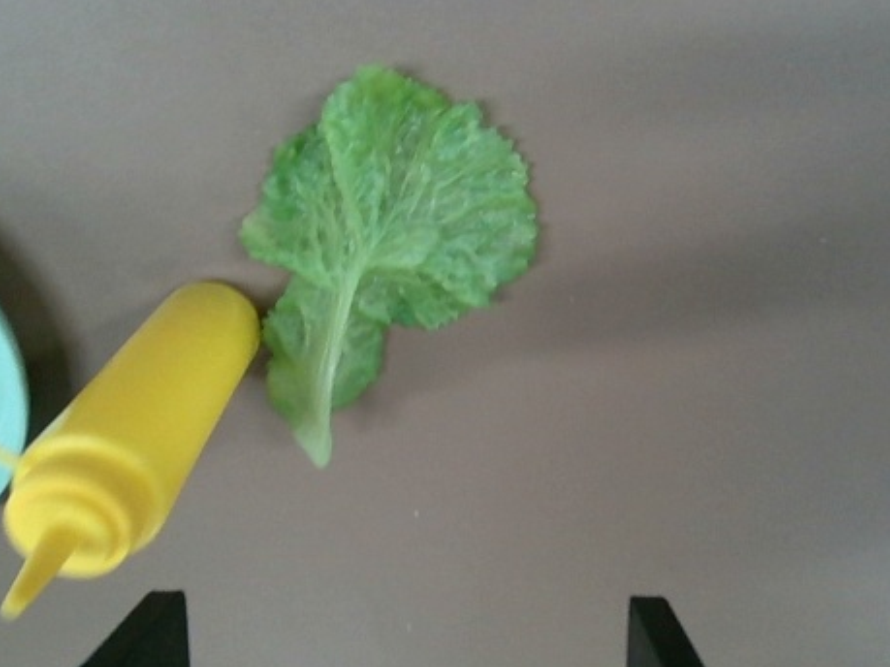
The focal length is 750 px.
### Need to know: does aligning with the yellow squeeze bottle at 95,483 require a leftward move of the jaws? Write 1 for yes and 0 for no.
1

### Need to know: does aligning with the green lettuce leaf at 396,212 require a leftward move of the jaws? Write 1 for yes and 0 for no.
1

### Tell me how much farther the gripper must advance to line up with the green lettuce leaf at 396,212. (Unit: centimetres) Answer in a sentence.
The gripper's remaining advance to be level with the green lettuce leaf at 396,212 is 16.4 centimetres.

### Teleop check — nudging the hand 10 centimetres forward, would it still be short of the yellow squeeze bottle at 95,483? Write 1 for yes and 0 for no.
0

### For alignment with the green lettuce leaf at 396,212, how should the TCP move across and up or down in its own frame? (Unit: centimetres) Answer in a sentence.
The alignment correction needed for the green lettuce leaf at 396,212 in the end effector's frame is 1.6 centimetres to the left and 9.5 centimetres up.

